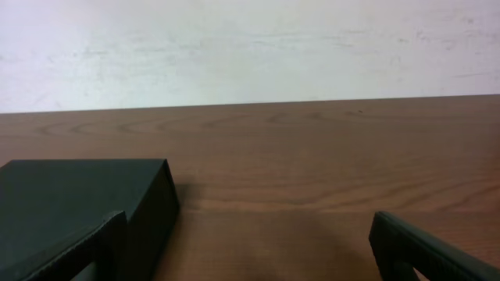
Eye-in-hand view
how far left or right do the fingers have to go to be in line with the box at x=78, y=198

16.5 cm left to line up with the box at x=78, y=198.

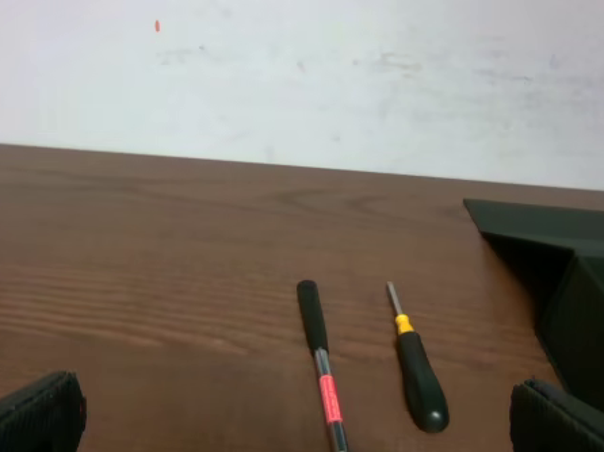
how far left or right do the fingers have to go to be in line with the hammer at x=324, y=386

1.6 cm right to line up with the hammer at x=324, y=386.

